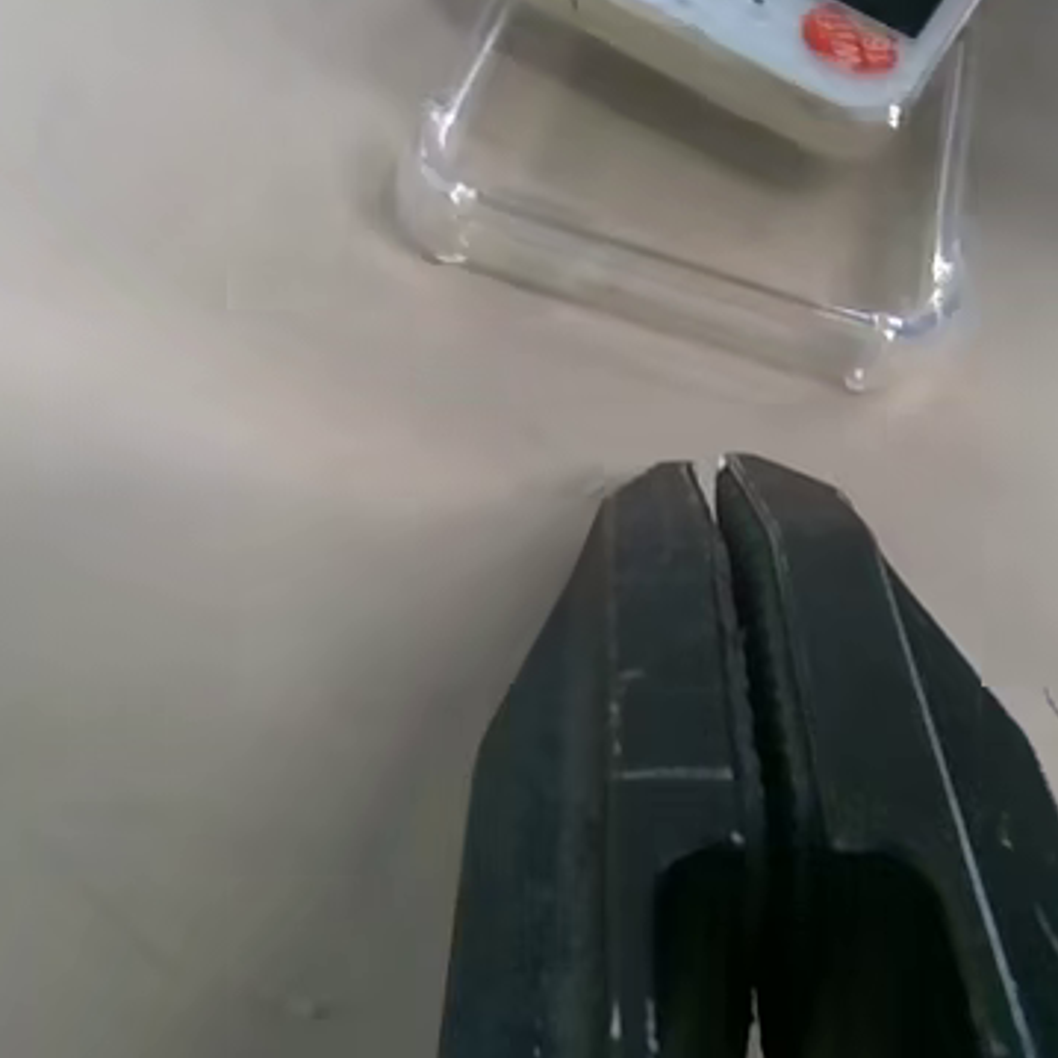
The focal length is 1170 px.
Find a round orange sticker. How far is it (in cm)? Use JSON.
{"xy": [835, 36], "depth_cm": 11.8}
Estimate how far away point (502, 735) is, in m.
0.069
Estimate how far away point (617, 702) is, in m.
0.065
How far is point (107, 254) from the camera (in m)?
0.110
